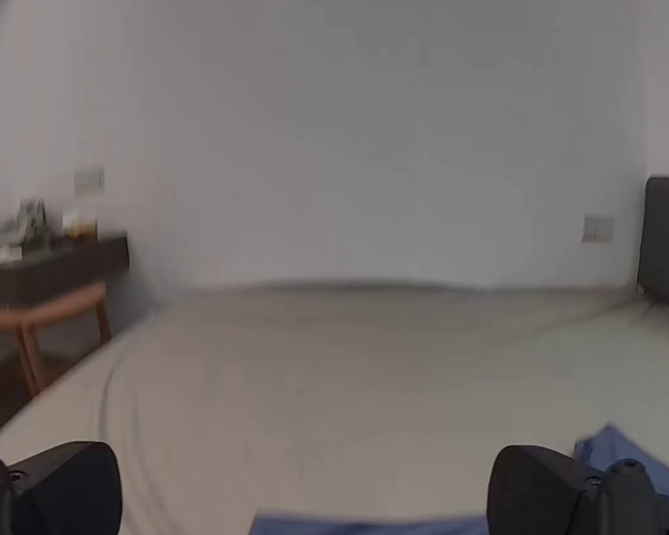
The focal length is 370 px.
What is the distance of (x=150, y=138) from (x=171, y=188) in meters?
0.234

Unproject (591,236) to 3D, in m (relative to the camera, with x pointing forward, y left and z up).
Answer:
(1.338, -1.103, 0.138)

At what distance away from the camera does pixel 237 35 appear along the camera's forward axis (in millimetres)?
1216

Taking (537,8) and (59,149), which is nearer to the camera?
(537,8)

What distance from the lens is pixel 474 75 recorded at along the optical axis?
1224 millimetres

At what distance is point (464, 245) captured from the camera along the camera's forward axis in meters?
1.378

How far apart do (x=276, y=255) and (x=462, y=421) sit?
977mm

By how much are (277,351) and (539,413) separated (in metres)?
0.634

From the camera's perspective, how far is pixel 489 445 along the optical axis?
0.549 metres

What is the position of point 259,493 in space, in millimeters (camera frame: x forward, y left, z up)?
(461, 105, -329)

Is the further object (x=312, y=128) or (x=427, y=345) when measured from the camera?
(x=312, y=128)

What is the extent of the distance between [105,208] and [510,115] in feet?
5.653

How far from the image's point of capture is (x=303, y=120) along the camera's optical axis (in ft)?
4.244

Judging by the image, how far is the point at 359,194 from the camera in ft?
4.434

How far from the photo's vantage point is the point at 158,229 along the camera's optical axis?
1.410 m

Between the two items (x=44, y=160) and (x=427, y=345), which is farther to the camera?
(x=44, y=160)

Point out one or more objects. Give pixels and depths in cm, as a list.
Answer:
- dark shelf (20, 274): 84.3 cm
- wooden chair (48, 321): 82.7 cm

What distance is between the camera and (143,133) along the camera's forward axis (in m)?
1.317
